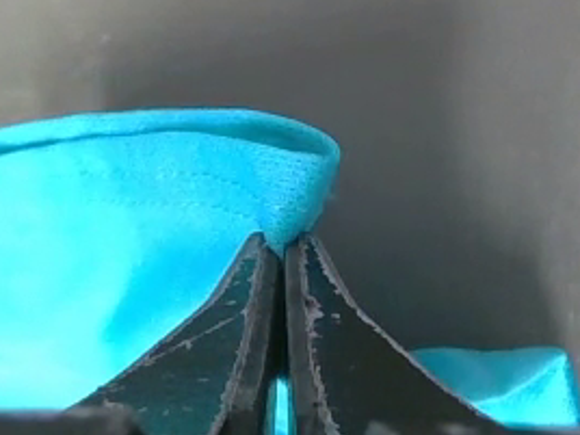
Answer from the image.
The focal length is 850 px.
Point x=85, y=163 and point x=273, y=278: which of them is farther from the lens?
point x=85, y=163
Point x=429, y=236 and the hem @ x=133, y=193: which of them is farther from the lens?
point x=429, y=236
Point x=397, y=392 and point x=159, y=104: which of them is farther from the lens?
point x=159, y=104
